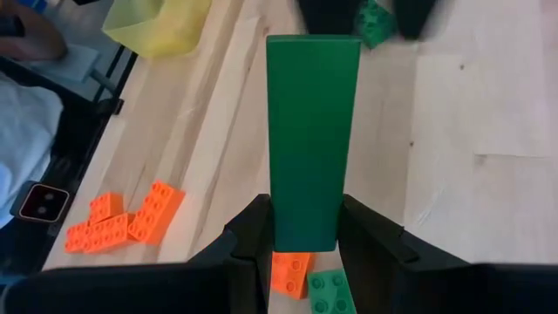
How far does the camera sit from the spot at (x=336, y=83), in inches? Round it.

3 inches.

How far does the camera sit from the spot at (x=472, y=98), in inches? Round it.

9 inches.

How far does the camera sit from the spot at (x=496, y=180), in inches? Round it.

8 inches.

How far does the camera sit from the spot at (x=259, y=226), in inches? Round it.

3 inches.

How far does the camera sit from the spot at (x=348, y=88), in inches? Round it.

3 inches.

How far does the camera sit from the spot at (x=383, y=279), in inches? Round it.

3 inches.

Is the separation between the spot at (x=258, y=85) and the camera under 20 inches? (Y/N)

Y.

